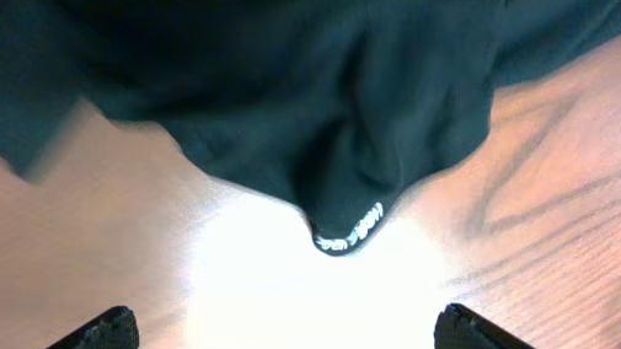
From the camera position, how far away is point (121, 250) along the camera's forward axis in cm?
22.3

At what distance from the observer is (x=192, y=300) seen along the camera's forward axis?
236 mm

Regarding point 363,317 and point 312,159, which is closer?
point 312,159

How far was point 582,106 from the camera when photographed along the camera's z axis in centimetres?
26.7

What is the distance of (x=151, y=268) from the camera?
22.8cm

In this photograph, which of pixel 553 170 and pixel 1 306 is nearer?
pixel 1 306

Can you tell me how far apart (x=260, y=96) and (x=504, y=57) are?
0.496ft

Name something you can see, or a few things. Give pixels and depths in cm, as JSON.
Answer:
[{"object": "fold bearing small white lettering", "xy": [349, 230], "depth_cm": 24.6}]

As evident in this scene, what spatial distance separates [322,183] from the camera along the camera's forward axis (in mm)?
236

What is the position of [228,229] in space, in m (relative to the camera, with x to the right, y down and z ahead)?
(-0.049, 0.032, 0.234)

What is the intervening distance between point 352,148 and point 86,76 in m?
0.151

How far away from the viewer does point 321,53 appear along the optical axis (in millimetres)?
227

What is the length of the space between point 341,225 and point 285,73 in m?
0.095

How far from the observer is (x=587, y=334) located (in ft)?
0.967

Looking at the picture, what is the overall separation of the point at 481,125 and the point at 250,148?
0.473 ft

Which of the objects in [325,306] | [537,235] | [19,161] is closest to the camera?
[19,161]

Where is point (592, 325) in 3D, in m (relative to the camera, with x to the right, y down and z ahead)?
(0.203, 0.109, 0.294)

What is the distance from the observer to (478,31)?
0.789 ft
